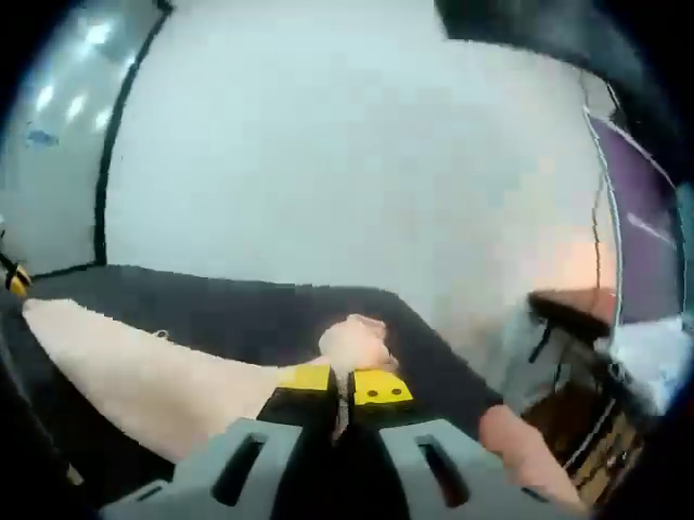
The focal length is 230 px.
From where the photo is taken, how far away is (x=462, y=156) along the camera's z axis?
26.56 inches

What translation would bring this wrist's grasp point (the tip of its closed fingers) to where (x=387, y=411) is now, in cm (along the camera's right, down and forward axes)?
(0.3, -0.3, -6.2)

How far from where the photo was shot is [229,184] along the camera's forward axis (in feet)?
2.12

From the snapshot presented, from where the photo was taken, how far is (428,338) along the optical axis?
37.1 cm

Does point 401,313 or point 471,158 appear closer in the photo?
point 401,313

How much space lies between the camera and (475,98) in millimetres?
627

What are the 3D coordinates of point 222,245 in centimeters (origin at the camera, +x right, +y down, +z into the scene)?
(-40.3, -4.6, 67.6)

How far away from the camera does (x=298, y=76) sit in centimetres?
59.7

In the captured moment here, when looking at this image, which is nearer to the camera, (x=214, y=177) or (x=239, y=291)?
(x=239, y=291)

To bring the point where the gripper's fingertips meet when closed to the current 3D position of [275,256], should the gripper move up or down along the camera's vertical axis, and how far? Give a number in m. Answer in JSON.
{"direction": "up", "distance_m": 0.065}

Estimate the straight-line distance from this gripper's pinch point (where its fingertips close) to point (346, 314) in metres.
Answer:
0.35

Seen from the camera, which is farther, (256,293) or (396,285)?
(396,285)

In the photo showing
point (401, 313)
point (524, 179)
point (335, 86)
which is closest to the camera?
point (401, 313)

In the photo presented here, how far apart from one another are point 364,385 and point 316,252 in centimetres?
63.1

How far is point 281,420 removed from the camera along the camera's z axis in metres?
0.06

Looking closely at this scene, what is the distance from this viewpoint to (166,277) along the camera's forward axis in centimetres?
56.9

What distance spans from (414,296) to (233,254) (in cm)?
61.9

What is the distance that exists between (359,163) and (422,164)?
0.685 feet

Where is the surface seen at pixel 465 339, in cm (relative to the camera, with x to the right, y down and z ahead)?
(48.5, 32.6, 79.9)

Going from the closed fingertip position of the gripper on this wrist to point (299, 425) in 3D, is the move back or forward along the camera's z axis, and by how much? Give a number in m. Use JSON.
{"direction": "back", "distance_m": 0.069}

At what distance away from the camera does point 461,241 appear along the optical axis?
0.73 meters

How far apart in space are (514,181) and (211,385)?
1.07m

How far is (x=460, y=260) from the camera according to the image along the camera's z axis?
74.1cm

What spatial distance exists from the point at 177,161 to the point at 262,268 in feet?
1.71

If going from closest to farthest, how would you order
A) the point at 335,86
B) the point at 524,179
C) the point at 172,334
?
the point at 172,334, the point at 335,86, the point at 524,179

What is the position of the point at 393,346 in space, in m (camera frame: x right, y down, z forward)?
(0.075, 0.138, 0.341)

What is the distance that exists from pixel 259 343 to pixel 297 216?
0.46 meters
